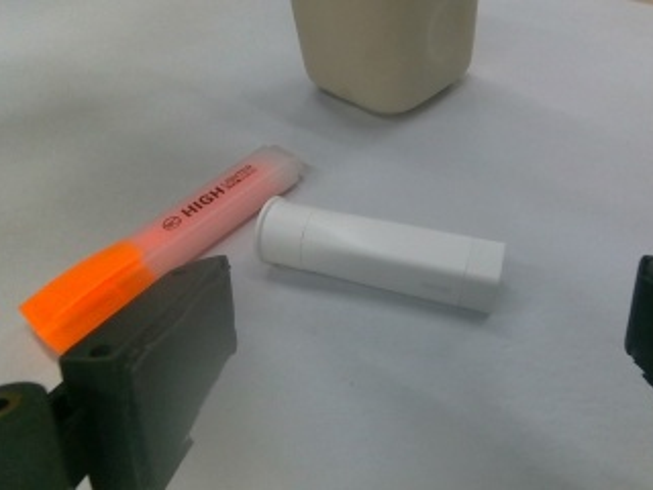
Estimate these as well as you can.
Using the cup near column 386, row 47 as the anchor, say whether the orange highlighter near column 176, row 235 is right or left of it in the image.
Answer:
Left
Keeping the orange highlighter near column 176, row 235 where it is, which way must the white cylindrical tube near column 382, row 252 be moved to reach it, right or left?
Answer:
Left
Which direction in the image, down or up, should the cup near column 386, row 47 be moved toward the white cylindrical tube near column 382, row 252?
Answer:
Down
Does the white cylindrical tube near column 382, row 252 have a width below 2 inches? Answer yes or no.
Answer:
Yes
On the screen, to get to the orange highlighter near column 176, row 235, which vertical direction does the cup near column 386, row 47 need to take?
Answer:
Down
